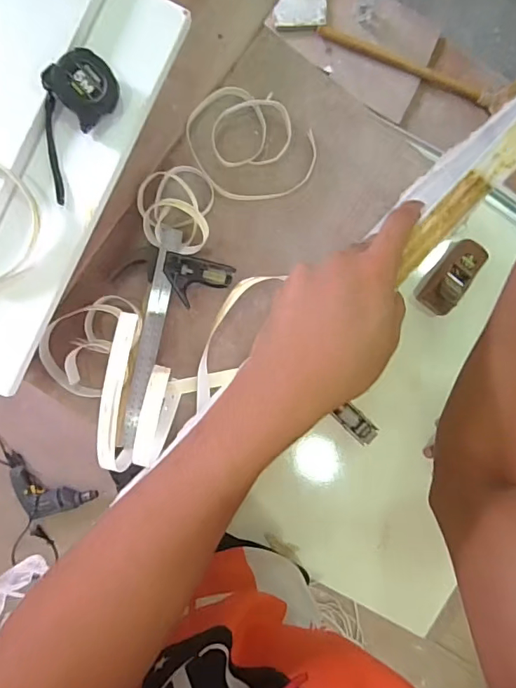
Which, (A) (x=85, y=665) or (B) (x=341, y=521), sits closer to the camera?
(A) (x=85, y=665)

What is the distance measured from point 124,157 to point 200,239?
5.41 inches

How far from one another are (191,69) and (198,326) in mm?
349

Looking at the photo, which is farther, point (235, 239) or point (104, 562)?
point (235, 239)

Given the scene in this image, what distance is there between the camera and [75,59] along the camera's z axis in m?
0.499

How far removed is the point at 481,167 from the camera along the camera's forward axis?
300 mm

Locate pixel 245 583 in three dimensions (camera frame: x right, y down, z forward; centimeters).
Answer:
(-1.4, 27.6, 53.9)

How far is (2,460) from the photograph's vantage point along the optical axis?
1.390 m

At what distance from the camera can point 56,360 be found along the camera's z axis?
2.179 ft

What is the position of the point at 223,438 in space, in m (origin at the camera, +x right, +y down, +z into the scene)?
(-0.019, 0.054, 0.268)

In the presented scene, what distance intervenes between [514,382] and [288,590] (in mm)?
375

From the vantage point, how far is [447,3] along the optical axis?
1404 mm

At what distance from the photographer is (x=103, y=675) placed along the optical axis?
25.1 centimetres

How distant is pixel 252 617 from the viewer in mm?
406

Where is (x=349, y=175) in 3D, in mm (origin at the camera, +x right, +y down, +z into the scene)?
(131, -242, 674)

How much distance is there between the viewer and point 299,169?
670 millimetres

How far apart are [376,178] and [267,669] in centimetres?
60.7

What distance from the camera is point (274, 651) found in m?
0.347

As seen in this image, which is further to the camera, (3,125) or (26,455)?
(26,455)

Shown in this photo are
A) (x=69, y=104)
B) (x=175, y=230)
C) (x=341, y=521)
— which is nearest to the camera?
(x=69, y=104)

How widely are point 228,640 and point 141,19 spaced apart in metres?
0.632

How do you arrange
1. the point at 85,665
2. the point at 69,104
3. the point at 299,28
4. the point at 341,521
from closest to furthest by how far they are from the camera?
1. the point at 85,665
2. the point at 69,104
3. the point at 341,521
4. the point at 299,28

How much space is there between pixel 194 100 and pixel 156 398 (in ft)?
1.343
